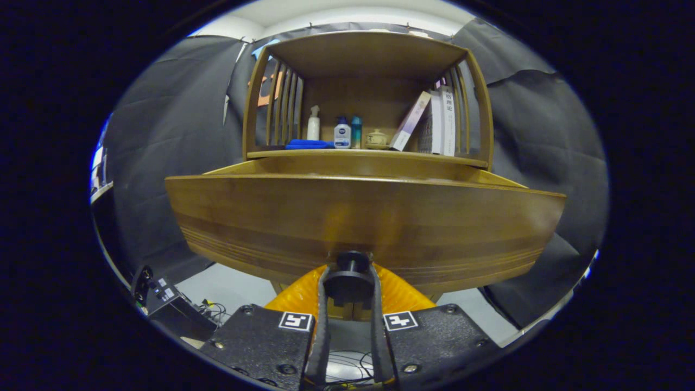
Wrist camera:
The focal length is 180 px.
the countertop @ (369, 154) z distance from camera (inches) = 12.5
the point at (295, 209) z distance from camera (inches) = 5.2
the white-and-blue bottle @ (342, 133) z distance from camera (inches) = 23.3
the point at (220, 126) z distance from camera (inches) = 33.3
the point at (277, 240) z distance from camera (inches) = 5.7
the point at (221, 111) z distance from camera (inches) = 31.7
